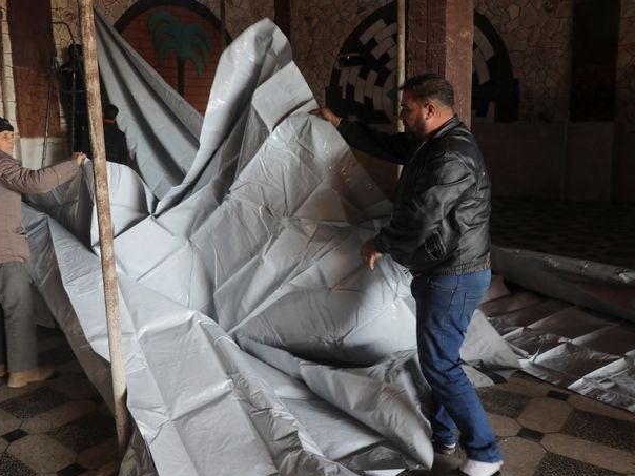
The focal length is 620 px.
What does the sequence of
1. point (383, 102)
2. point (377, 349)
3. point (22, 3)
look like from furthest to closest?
point (383, 102), point (22, 3), point (377, 349)

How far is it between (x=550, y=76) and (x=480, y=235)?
20.6 ft

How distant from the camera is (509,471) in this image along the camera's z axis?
2.07 meters

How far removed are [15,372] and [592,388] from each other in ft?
8.20

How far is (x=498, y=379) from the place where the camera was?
274 centimetres

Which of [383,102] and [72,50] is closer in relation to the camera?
[72,50]

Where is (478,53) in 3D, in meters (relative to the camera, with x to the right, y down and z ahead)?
(2.02, -2.32, 7.78)

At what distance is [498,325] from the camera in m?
3.28

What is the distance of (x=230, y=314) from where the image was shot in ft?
8.33

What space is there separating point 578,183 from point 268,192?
19.8 feet

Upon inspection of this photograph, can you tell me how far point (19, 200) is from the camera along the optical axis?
8.52ft

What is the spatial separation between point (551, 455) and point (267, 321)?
1124mm

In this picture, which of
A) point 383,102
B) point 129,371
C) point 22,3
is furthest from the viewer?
point 383,102

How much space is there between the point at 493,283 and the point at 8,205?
264 centimetres

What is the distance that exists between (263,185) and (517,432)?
1353 millimetres

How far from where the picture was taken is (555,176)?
7.68 m

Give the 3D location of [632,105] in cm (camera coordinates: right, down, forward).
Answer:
(352, -149, 705)

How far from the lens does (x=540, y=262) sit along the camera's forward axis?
3643 millimetres

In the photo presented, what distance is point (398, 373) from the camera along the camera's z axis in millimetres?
2246

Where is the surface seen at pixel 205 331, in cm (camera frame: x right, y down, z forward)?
(-42, 35, 228)

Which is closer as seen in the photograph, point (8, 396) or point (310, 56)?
point (8, 396)

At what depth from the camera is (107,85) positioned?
3.32 metres
